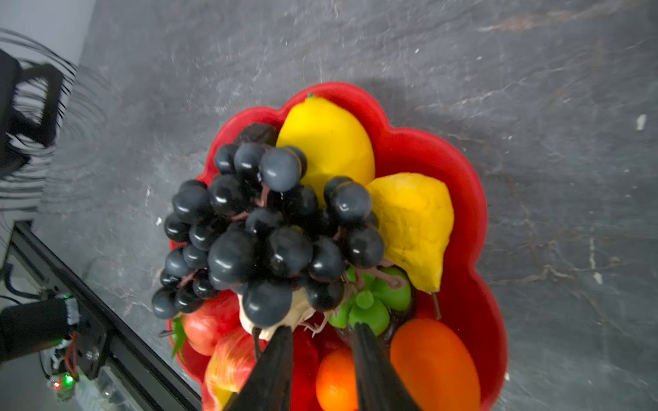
Given 5 cm, is point (412, 220) nearer the camera than that? (yes/no) Answer: no
Given 60 cm, is point (233, 40) nearer the camera than that? (yes/no) Answer: yes
Given 6 cm, is point (555, 162) nearer the camera than that? (yes/no) Answer: no
Given 10 cm, is point (327, 377) nearer the camera than that? (yes/no) Answer: no
Given 30 cm, is point (525, 340) nearer the camera than that? (yes/no) Answer: yes
